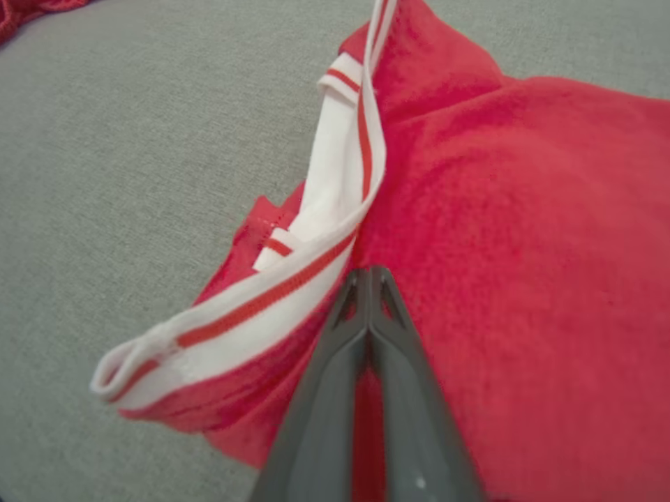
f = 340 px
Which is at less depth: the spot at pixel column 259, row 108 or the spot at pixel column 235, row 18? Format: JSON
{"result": "spot at pixel column 259, row 108"}
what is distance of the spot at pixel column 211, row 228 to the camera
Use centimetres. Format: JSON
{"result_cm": 15.2}
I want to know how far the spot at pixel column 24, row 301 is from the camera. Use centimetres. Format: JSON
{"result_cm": 15.5}
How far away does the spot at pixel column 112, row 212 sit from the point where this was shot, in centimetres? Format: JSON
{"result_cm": 16.7}
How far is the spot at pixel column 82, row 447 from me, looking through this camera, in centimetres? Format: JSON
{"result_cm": 12.0}
